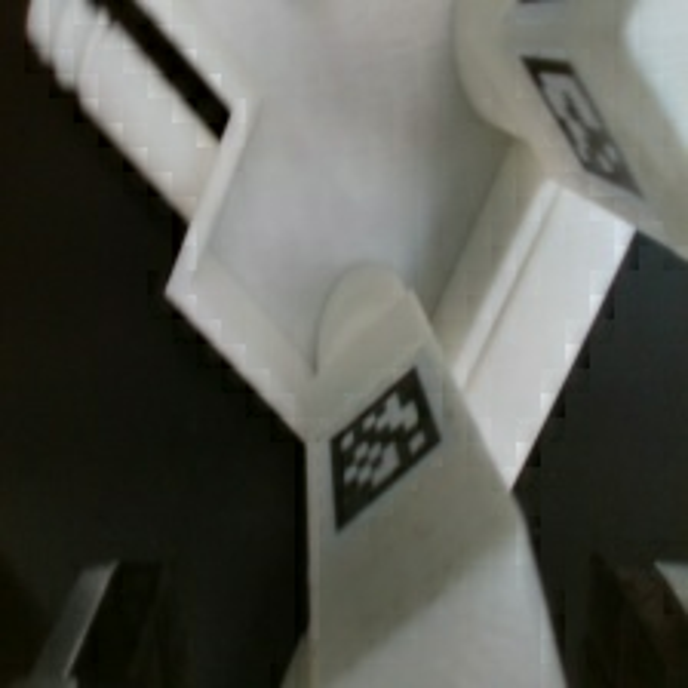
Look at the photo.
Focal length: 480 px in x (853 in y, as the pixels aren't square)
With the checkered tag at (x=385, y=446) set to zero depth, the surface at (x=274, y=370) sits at 0.043 metres.
